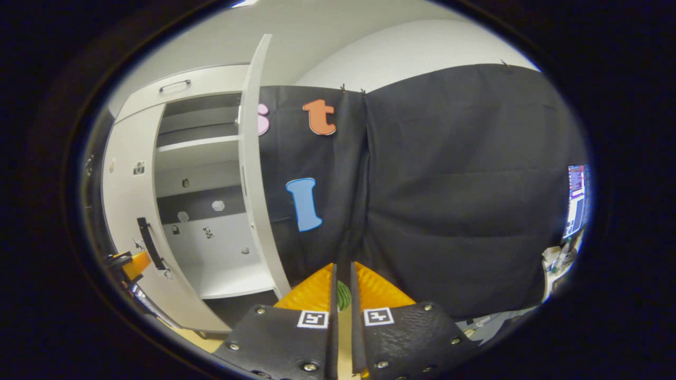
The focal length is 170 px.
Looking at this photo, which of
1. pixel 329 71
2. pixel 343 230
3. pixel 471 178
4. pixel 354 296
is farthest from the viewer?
pixel 329 71

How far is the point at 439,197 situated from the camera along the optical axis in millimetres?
614

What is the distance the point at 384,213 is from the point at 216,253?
2.622ft

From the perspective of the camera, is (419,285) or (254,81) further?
(419,285)

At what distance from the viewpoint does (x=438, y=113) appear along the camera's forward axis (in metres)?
0.597

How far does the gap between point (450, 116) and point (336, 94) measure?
718 mm

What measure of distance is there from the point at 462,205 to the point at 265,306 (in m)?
0.692

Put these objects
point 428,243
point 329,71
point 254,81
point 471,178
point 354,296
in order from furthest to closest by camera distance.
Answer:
point 329,71 → point 428,243 → point 471,178 → point 254,81 → point 354,296

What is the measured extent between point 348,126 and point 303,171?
0.403 meters

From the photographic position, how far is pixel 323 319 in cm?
6.1

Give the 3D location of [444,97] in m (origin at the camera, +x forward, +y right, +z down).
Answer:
(0.554, 0.491, -0.516)

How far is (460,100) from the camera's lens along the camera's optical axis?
19.21 inches

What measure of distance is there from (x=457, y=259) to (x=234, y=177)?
93.4cm

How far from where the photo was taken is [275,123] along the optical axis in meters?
0.751

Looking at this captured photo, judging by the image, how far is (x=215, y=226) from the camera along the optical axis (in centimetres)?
47.3

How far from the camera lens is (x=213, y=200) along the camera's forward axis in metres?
0.471

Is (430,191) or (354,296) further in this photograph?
(430,191)

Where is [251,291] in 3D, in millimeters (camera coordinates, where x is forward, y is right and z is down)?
(296, -206, 257)

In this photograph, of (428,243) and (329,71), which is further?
(329,71)

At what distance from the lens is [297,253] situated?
0.778 metres

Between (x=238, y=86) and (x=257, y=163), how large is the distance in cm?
37.4

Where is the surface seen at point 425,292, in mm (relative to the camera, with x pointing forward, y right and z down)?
(622, 422, 546)

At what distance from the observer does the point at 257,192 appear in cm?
13.2
